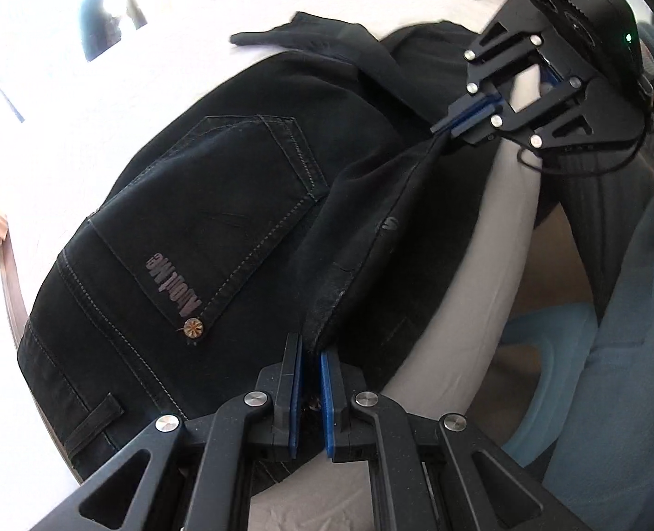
### what depth is the bed @ (500, 231) at
(A) 10.9 cm (B) 16.1 cm
(B) 16.1 cm

### am i right that the spot at (523, 236) is further from camera than the spot at (460, 378)
(A) No (B) Yes
(B) Yes

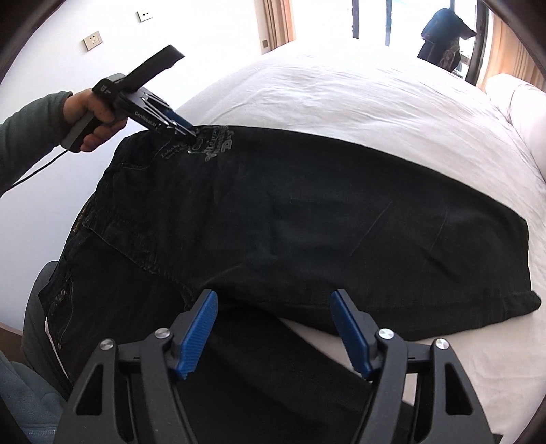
### what depth is the spot at (360, 246) at
(A) 25.4 cm (B) 12.6 cm (C) 8.9 cm (D) 17.9 cm
(D) 17.9 cm

### am i right that the white bed @ (358, 99) is further from camera than the spot at (388, 182)
(A) No (B) Yes
(B) Yes

